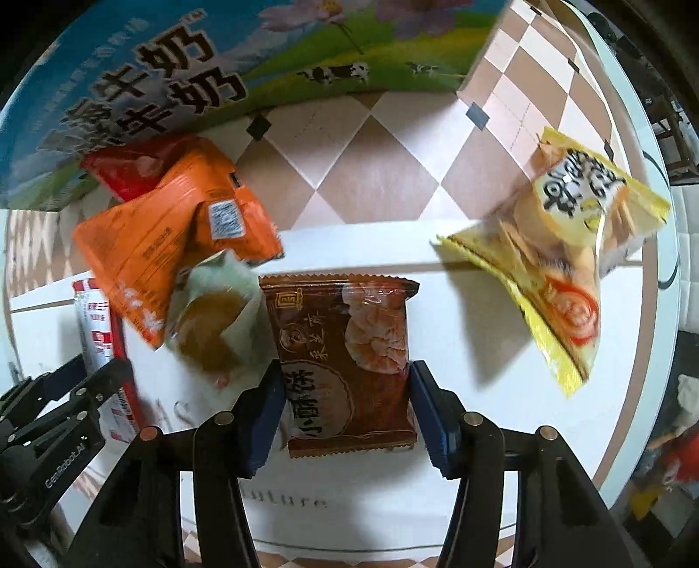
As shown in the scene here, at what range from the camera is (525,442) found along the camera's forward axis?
60 mm

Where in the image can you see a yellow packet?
(568, 271)

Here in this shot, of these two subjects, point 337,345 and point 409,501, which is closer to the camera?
point 337,345

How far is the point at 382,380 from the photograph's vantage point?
4.22 inches

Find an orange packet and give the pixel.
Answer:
(174, 245)

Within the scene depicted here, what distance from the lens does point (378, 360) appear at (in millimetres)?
106

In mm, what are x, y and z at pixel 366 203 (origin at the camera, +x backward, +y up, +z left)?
(-123, 44, -9)

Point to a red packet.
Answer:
[130, 168]

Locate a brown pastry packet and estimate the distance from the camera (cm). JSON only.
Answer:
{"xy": [344, 362], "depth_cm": 10.5}

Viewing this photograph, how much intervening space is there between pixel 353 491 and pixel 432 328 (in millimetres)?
123

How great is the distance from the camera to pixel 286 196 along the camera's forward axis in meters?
0.13

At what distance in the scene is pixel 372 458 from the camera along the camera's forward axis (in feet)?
0.47

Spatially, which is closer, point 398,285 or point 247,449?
point 247,449

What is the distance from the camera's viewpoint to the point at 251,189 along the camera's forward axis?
12.7 cm

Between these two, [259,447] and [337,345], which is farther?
[337,345]

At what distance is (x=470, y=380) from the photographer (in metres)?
0.13

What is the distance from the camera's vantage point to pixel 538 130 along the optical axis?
0.11 m

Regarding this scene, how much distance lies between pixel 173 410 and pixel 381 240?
17.7cm

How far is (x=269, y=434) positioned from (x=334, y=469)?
0.297ft

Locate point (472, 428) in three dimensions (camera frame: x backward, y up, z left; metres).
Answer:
(-0.068, -0.039, -0.037)

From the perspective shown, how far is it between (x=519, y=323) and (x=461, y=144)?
99mm

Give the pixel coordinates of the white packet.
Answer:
[98,337]
